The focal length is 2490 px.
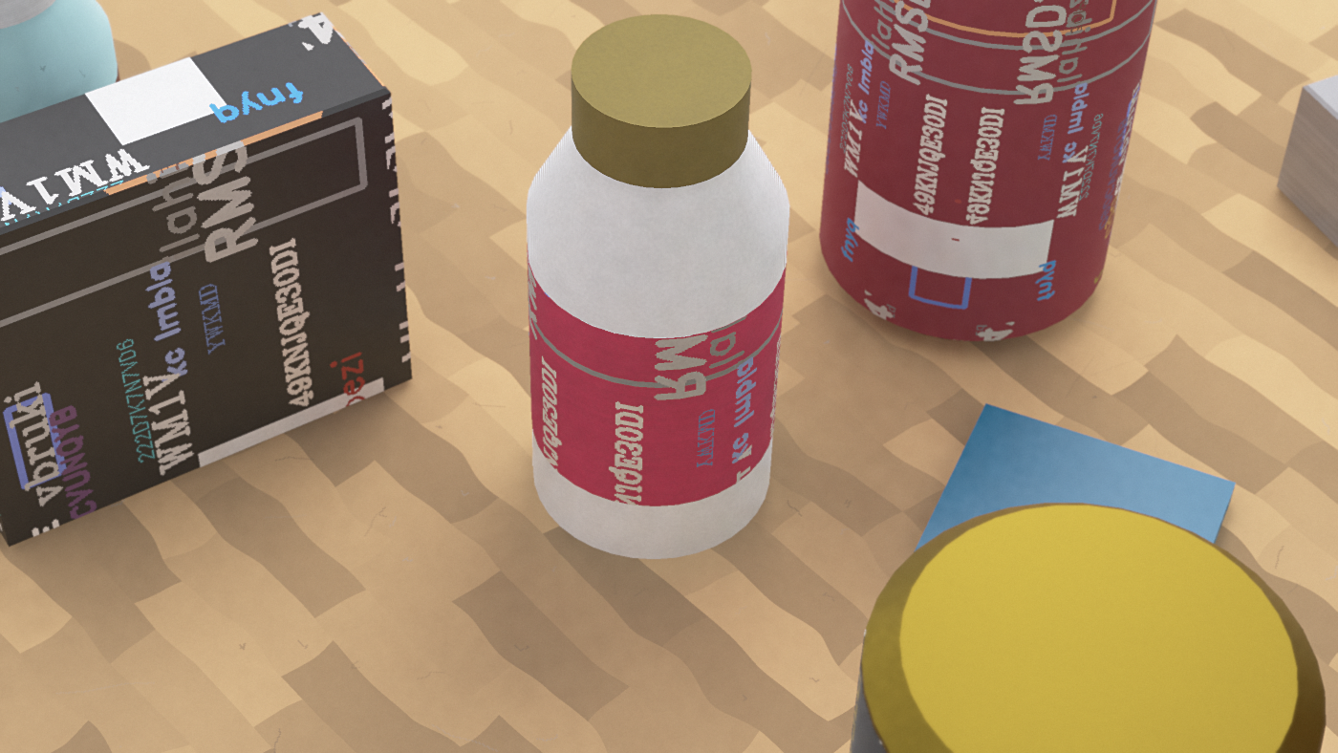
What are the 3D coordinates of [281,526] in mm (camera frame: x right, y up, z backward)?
(-73, -28, -470)

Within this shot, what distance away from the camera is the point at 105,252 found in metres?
0.431

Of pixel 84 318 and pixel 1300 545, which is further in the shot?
pixel 1300 545

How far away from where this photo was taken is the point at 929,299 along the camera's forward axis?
49.4cm

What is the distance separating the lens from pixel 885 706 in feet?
0.918

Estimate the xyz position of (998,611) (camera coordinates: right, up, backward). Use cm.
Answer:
(3.8, -2.7, -28.7)

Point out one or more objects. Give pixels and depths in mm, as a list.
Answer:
- bottle (656, 294): 417 mm

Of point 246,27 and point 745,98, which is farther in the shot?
point 246,27

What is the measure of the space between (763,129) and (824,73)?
25 mm

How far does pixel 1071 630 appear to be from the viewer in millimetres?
285

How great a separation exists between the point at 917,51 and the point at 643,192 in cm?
7.2

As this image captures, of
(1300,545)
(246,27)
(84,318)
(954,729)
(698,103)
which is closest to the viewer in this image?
(954,729)

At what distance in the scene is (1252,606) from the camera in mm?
288

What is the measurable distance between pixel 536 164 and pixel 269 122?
0.115 m

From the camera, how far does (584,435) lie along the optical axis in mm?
447

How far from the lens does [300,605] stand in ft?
1.498

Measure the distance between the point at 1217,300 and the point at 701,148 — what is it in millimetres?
158

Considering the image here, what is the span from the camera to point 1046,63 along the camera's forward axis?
1.477ft
